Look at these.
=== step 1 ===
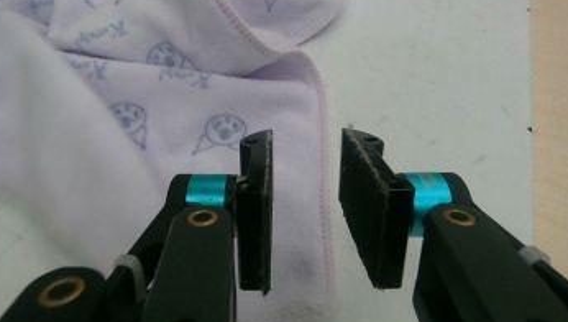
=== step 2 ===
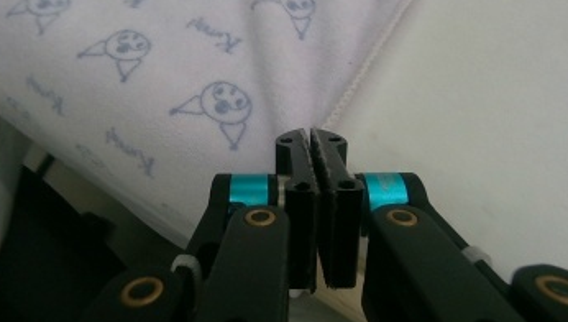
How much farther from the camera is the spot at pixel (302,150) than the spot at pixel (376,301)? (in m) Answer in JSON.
{"estimate_m": 0.021}
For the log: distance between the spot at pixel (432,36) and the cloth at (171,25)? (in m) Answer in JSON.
{"estimate_m": 0.109}
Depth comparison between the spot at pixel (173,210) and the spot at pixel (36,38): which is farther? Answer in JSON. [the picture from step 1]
{"estimate": "spot at pixel (36,38)"}
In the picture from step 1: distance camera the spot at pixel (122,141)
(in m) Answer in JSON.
{"estimate_m": 0.151}
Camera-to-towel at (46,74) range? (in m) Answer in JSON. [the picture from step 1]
{"estimate_m": 0.165}
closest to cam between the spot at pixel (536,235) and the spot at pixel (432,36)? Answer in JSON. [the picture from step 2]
{"estimate": "spot at pixel (536,235)"}
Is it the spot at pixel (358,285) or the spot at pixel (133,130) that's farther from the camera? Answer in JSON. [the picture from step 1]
{"estimate": "spot at pixel (133,130)"}
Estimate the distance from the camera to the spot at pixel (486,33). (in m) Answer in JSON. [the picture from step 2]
{"estimate_m": 0.141}
